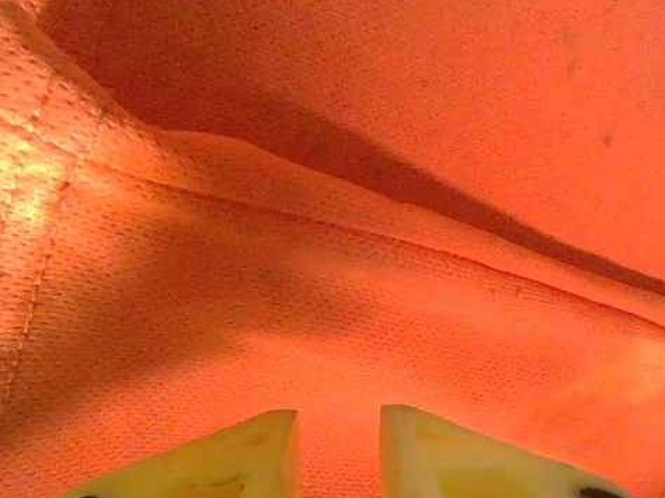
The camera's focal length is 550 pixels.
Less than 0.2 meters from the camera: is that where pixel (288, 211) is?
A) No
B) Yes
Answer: B) Yes
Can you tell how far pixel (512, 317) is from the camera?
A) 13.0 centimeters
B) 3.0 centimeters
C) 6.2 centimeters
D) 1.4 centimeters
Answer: A) 13.0 centimeters
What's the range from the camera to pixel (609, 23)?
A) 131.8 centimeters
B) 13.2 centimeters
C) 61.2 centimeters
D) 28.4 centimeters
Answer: B) 13.2 centimeters
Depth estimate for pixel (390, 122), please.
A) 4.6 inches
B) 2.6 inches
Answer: A) 4.6 inches
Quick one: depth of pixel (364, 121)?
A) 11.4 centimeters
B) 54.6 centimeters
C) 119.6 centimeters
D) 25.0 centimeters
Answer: A) 11.4 centimeters
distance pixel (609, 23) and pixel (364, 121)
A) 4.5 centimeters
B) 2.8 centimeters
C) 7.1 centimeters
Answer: C) 7.1 centimeters
